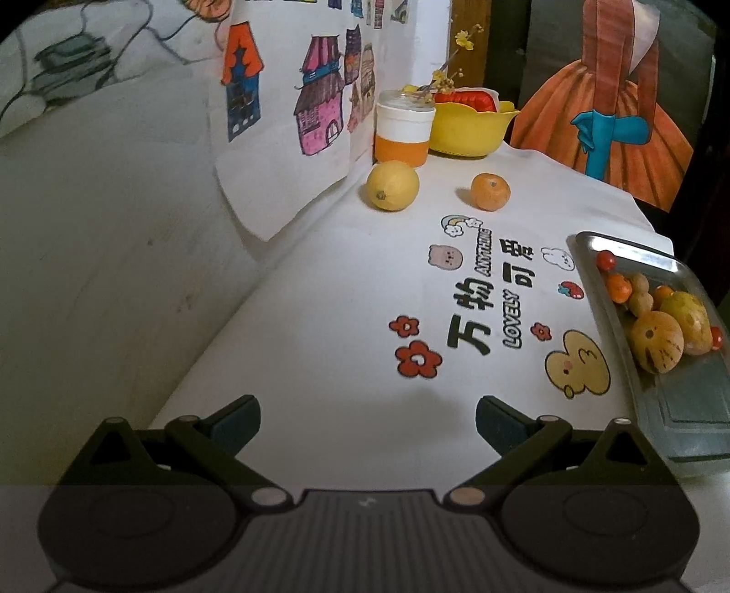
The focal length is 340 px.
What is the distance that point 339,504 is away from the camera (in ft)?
0.191

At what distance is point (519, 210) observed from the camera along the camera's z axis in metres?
0.389

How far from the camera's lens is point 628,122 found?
60.5cm

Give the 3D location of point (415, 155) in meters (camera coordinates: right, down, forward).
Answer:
(0.068, -0.227, 0.439)

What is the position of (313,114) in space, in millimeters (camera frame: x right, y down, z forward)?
(-47, -173, 252)

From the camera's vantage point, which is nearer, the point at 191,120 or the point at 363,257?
the point at 191,120

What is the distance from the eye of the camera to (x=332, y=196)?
0.354 m

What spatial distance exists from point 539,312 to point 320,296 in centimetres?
17.8

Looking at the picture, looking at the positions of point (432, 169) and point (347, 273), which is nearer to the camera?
point (347, 273)

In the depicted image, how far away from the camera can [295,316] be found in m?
0.238

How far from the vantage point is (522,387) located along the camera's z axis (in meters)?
0.203

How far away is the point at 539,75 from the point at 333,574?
0.988 metres

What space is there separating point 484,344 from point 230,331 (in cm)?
17.8

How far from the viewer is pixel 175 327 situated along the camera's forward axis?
7.24 inches

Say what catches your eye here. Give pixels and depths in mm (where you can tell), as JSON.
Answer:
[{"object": "yellow lemon", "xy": [393, 186], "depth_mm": 327}, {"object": "steel tray", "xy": [684, 411]}, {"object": "orange", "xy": [490, 192], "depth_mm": 355}]

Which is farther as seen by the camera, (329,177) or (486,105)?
(486,105)

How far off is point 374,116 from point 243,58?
0.301 m

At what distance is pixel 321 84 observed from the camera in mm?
242
